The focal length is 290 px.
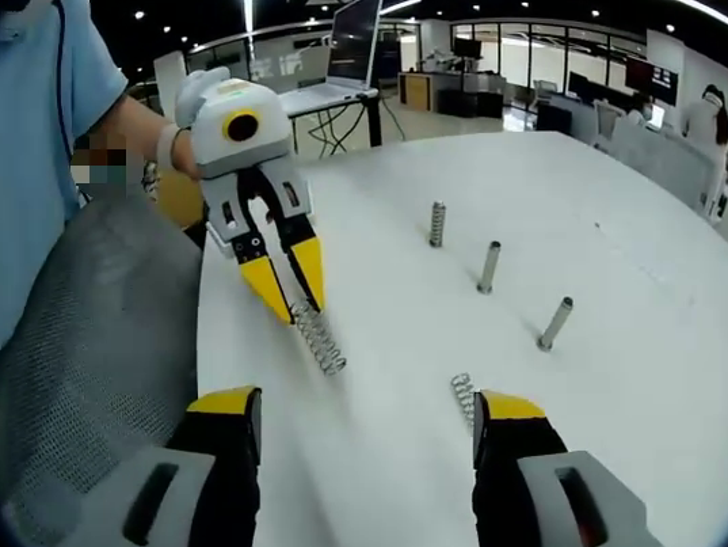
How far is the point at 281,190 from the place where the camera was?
20.3cm

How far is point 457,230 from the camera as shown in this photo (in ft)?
1.205

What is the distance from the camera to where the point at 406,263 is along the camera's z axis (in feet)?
1.062

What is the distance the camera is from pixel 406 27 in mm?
4172

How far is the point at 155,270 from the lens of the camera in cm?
27.6

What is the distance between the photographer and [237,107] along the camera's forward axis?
15.2 cm

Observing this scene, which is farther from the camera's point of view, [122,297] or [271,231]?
[271,231]

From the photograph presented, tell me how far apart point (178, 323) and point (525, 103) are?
5772 millimetres

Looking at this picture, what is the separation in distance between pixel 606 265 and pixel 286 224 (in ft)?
1.305

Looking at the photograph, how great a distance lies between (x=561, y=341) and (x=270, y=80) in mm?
6205

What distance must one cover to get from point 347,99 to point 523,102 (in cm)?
533.5

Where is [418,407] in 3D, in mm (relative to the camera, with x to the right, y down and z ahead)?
(41, 101, 198)

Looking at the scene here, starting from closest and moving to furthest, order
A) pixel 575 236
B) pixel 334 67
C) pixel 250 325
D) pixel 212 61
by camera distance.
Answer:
pixel 250 325
pixel 575 236
pixel 334 67
pixel 212 61

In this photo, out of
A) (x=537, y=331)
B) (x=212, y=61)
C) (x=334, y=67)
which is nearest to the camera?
(x=537, y=331)

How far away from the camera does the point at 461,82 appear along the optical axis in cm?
382.0

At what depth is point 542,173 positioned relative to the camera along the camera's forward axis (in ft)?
1.696

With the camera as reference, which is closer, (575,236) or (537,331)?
(537,331)

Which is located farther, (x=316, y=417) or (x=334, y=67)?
(x=334, y=67)

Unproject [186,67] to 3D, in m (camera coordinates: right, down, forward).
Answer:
(-3.539, -4.110, 3.798)

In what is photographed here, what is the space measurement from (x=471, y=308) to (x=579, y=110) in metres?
4.692

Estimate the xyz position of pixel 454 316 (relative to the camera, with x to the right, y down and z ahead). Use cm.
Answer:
(8.6, 4.1, 26.1)

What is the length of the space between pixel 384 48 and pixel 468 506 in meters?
6.220

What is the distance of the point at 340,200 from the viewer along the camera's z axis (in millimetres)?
454
